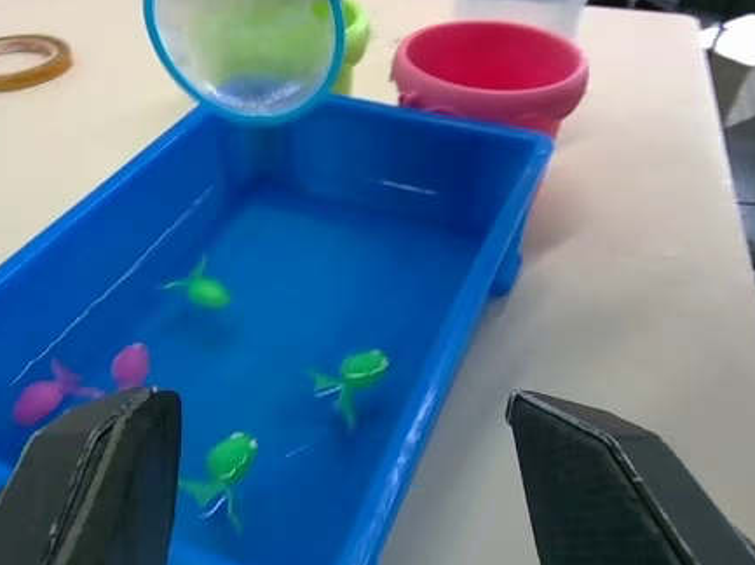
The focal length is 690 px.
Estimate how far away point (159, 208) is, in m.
0.35
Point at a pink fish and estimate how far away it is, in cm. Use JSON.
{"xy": [131, 363], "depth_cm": 32.7}
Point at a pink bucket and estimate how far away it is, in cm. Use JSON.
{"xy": [504, 72], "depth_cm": 44.1}
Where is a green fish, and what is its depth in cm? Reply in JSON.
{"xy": [365, 368], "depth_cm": 31.2}
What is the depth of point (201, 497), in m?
0.28
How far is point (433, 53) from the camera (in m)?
0.42
